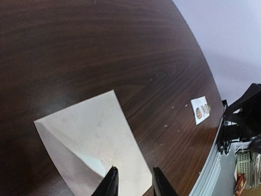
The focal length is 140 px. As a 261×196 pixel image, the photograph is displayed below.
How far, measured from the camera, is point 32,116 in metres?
0.118

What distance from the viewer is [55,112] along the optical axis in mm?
136

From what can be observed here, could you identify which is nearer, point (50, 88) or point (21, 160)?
point (21, 160)

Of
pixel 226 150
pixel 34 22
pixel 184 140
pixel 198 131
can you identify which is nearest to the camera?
pixel 34 22

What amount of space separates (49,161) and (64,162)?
0.016m

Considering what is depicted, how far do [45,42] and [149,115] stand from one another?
192mm

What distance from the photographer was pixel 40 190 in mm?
101

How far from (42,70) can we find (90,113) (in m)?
0.079

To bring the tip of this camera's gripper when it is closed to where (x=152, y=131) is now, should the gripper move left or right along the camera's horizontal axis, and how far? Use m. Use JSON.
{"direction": "right", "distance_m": 0.030}

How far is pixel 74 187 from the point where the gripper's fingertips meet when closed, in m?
0.087

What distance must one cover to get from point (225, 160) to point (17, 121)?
2.154ft

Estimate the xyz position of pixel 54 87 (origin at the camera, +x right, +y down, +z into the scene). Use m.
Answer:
(-0.092, -0.017, 0.140)

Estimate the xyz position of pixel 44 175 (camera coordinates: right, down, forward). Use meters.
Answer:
(-0.095, 0.078, 0.110)

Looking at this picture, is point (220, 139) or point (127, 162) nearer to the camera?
point (127, 162)

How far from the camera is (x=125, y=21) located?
247 millimetres

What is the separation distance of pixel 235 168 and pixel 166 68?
0.747m

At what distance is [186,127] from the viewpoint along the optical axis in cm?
29.8

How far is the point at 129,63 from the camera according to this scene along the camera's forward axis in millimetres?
227

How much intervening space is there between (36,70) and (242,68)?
0.717m

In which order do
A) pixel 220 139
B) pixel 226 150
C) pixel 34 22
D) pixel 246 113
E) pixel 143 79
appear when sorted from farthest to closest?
pixel 226 150
pixel 220 139
pixel 143 79
pixel 246 113
pixel 34 22

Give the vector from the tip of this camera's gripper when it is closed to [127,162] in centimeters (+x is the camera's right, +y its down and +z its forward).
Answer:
(-1.0, 3.1, 8.5)

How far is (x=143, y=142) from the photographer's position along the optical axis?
0.206 m

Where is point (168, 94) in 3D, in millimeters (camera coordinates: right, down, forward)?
(72, -17, 278)

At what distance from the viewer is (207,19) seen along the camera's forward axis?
505 millimetres

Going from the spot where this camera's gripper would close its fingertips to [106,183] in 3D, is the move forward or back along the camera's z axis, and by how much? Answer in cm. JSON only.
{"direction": "back", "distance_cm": 2.4}

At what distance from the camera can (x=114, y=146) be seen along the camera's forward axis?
0.171 metres

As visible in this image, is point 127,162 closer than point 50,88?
No
